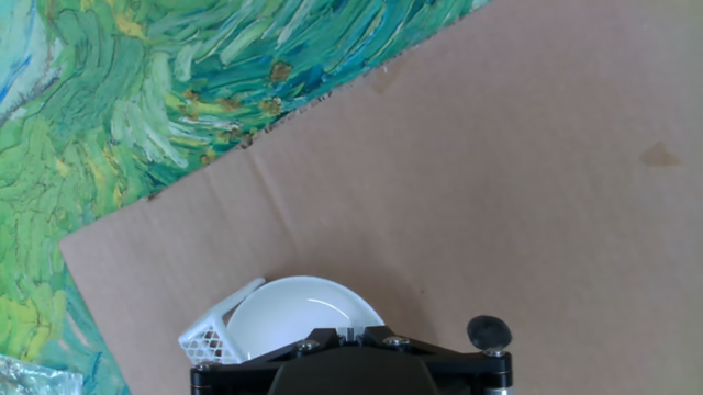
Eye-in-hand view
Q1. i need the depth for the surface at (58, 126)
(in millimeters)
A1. Around 329 millimeters.

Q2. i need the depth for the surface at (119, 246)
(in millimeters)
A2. Around 323 millimeters.

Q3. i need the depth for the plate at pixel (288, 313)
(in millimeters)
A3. Around 282 millimeters.

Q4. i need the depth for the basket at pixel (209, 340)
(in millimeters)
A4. Around 249 millimeters.

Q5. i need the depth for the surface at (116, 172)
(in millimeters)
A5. Around 323 millimeters.

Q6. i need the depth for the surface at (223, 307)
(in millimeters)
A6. Around 255 millimeters.

